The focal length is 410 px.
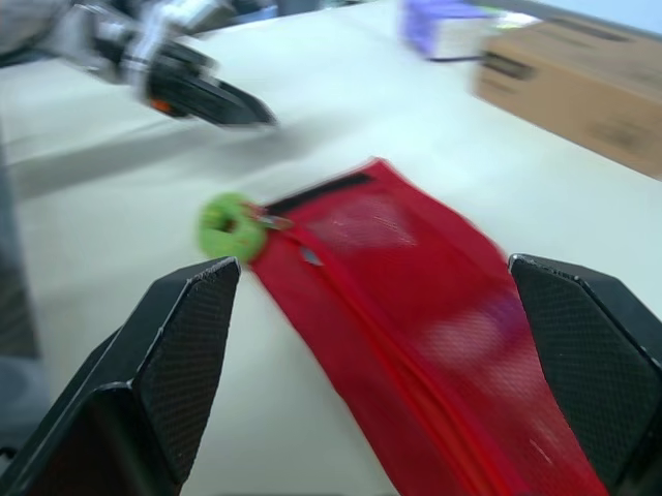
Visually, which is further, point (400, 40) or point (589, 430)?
point (400, 40)

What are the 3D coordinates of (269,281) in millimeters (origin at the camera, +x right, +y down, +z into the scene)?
(-49, 26, 309)

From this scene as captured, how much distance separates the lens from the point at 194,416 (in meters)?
0.07

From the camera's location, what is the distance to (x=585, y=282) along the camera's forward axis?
7.3 centimetres

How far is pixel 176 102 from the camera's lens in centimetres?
35.4

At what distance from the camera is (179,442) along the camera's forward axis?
66mm

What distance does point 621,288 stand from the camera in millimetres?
72

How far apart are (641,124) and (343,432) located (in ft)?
1.35

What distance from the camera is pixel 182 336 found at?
0.222 ft

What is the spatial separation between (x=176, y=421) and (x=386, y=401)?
0.20 m

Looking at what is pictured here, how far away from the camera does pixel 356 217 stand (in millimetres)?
350

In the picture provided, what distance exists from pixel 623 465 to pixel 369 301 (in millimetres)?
232

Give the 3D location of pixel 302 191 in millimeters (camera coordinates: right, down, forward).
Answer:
(-29, -53, 377)

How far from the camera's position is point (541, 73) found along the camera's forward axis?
0.45m

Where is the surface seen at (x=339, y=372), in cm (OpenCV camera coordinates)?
(0.4, 8.1, 26.1)

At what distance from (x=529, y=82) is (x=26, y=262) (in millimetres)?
538

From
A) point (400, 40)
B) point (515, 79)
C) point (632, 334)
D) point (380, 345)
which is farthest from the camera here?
point (400, 40)

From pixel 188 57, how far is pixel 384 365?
0.998 feet

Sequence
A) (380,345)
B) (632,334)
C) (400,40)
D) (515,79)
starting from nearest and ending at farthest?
(632,334) < (380,345) < (515,79) < (400,40)

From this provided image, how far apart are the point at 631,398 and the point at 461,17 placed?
62.1cm

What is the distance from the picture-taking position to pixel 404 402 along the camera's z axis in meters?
0.24

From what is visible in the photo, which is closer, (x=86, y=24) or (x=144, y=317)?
(x=144, y=317)

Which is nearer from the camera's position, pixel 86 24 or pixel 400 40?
pixel 86 24
